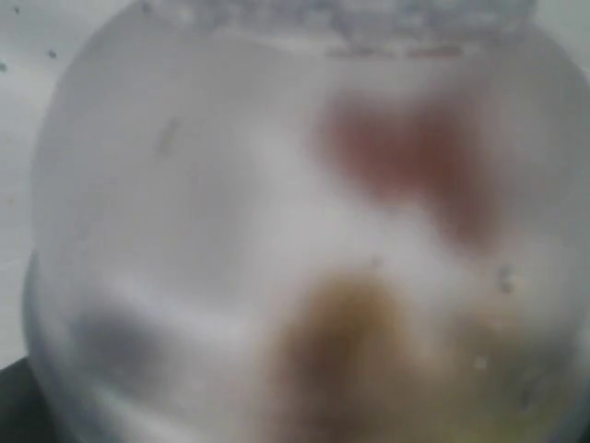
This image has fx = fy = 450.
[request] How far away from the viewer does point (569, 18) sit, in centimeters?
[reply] 23.0cm
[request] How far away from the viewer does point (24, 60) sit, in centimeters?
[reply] 38.8cm
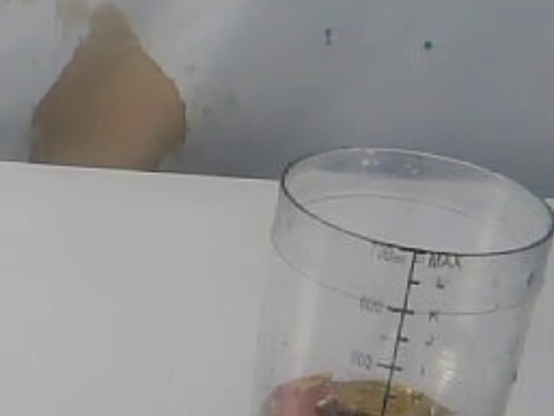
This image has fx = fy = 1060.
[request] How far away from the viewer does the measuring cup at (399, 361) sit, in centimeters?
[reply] 31.8cm
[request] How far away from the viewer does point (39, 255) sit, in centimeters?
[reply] 60.7cm
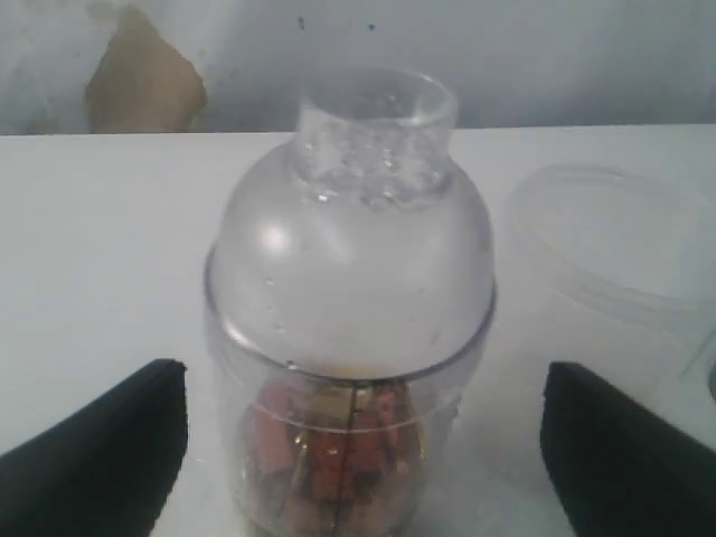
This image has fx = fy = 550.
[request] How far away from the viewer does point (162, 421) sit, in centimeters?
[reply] 10.5cm
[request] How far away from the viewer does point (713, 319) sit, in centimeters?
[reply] 40.0cm
